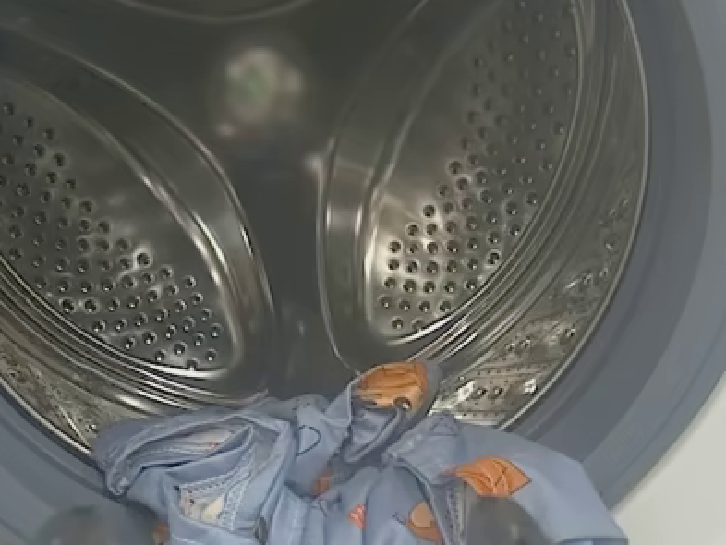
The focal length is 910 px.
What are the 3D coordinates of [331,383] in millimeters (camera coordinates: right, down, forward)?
(-16, 57, 447)

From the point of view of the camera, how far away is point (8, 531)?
1.052 feet

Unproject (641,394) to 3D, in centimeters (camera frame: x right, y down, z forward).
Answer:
(10.5, 4.7, 34.2)

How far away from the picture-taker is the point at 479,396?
1.374ft

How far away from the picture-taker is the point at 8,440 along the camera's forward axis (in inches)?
13.30

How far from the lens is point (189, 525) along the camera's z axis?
332 mm

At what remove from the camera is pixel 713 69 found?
29.5cm

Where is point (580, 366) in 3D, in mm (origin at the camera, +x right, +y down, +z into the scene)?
(92, 41, 384)

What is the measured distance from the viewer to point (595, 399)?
36.5 centimetres

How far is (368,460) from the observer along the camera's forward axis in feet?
1.318

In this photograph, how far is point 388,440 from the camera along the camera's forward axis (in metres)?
0.401

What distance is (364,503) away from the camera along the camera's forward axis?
0.357m
